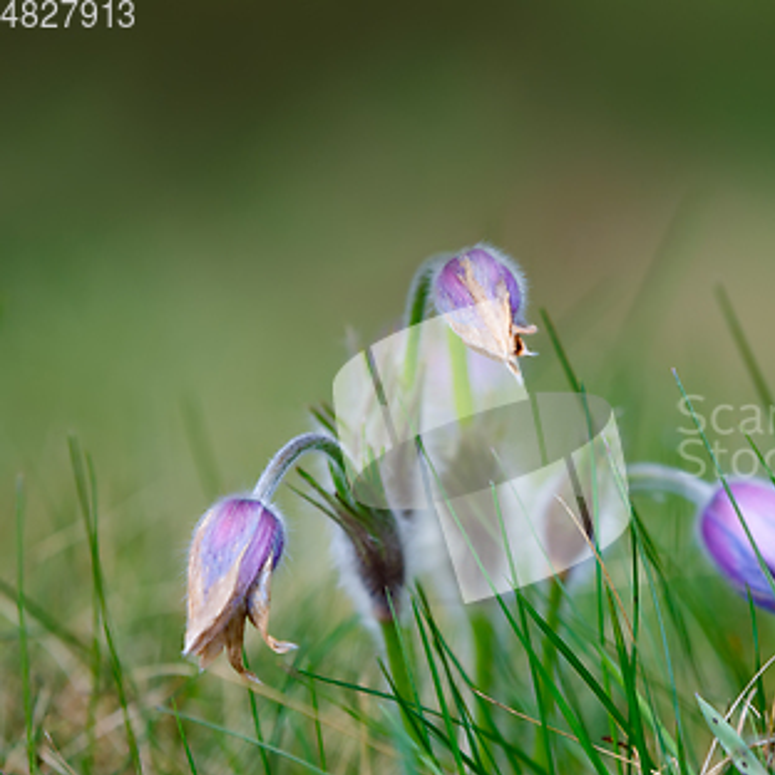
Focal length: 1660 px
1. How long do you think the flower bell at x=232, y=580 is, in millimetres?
It measures roughly 31mm.
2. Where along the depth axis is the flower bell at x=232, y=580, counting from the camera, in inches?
Depth: 11.5in.
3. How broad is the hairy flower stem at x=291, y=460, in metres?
Just about 0.004m.
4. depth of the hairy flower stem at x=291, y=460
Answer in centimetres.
Looks like 30.2cm.
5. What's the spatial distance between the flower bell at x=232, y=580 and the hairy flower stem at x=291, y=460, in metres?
That's roughly 0.025m.
